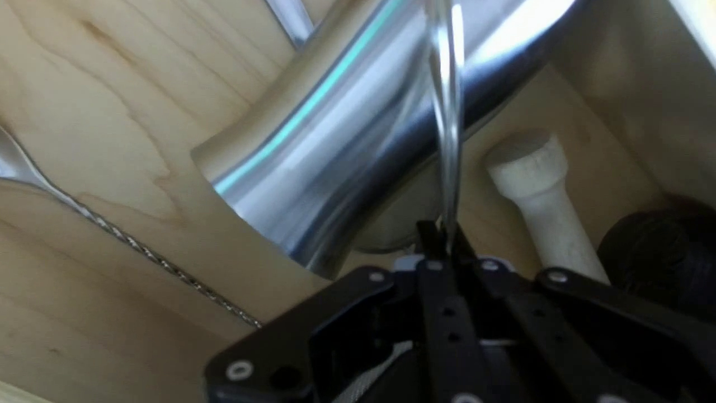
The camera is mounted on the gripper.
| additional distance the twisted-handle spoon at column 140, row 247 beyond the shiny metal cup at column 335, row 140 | 7.3cm |
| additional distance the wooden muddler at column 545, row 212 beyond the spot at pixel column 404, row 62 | 9.6cm |
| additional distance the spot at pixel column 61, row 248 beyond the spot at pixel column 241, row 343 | 10.7cm |
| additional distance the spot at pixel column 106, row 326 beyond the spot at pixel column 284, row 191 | 4.5cm |
